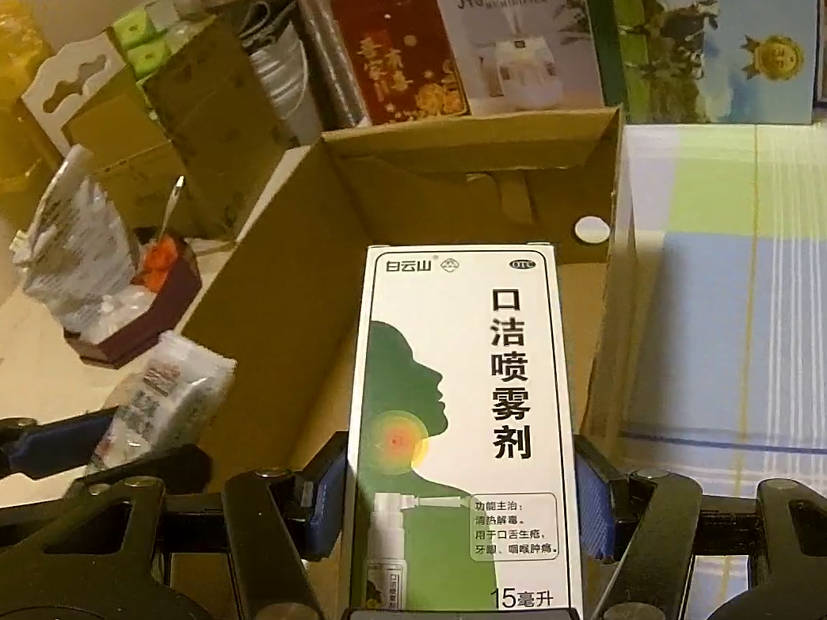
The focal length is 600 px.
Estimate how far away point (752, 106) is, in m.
0.48
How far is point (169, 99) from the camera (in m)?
1.00
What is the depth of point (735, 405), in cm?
32.3
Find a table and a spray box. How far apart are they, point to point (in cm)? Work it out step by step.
Table: pixel (818, 201), depth: about 40.9 cm
Spray box: pixel (462, 415), depth: about 13.2 cm
Difference across the image: about 30.9 cm
Depth difference = 40.9 - 13.2 = 27.7 cm
Distance = sqrt(difference across the image^2 + depth difference^2) = sqrt(30.9^2 + 27.7^2) = 41.5 cm
